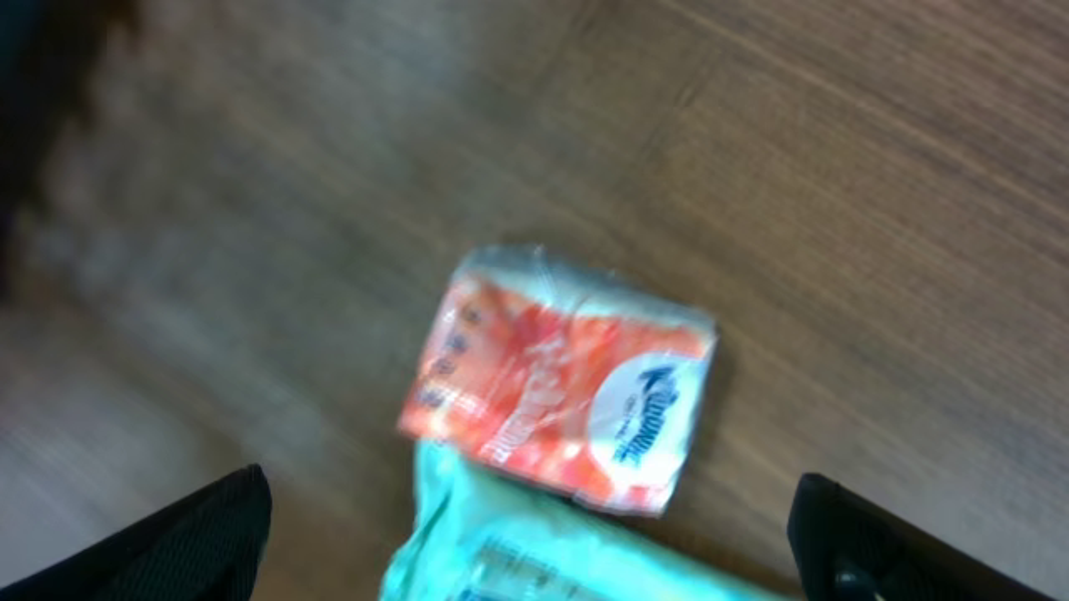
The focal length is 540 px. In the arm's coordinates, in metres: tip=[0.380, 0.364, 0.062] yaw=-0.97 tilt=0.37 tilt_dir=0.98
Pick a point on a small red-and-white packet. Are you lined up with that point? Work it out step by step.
Small red-and-white packet: at (565, 359)
Where the gripper would land: (554, 421)
Error right in the picture ≈ 0.002 m
Error up in the picture ≈ 0.016 m
Picture right, in the arm's axes = (cos(yaw), sin(yaw)) = (cos(-0.97), sin(-0.97)) = (0.565, -0.825)
Picture up, in the arm's axes = (-sin(yaw), cos(yaw)) = (0.825, 0.565)
Move = error right × picture right + error up × picture up = 0.002 × (0.565, -0.825) + 0.016 × (0.825, 0.565) = (0.014, 0.007) m
Target = tip + move = (0.380, 0.364) + (0.014, 0.007) = (0.394, 0.371) m
Distance to move = √(0.014² + 0.007²) = 0.016 m
Lined up (within 0.02 m)? 0.016 < 0.02, so yes
